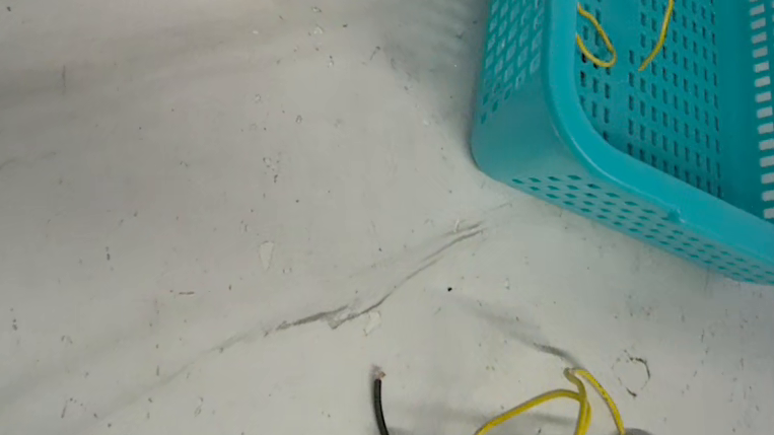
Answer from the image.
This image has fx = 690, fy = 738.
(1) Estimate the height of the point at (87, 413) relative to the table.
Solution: Its height is 0.0 centimeters.
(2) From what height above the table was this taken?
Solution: It's 27.7 centimeters up.
